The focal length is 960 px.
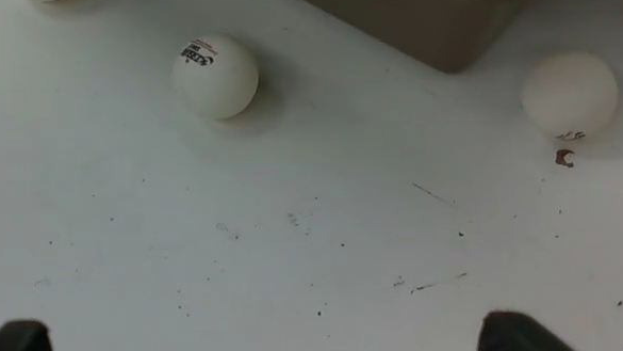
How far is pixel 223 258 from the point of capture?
0.417 m

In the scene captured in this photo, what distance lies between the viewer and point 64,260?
41.4 centimetres

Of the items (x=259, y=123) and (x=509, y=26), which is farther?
(x=509, y=26)

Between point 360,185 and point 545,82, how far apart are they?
93mm

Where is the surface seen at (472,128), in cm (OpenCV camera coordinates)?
(7.5, -2.2, 45.9)

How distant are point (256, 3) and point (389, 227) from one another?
0.489 ft

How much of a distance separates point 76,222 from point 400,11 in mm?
176

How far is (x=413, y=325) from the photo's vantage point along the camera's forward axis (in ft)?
1.319

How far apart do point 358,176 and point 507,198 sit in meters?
0.066

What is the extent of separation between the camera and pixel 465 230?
428 millimetres

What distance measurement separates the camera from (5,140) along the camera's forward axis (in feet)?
1.476

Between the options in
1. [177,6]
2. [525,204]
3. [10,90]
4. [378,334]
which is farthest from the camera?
[177,6]

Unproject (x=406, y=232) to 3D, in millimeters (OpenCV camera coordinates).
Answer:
(41, 24, 427)

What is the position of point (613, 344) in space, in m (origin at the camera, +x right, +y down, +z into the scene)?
(0.120, 0.067, 0.400)

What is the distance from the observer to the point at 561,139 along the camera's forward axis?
0.457 m

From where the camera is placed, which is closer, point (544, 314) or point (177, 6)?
point (544, 314)

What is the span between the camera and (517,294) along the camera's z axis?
1.349 feet

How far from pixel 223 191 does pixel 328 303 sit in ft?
0.237

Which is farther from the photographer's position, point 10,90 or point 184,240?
point 10,90

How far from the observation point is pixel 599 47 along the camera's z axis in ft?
1.608

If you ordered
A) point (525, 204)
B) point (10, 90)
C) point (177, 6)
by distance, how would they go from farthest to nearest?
1. point (177, 6)
2. point (10, 90)
3. point (525, 204)

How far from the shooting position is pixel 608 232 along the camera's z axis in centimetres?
42.9
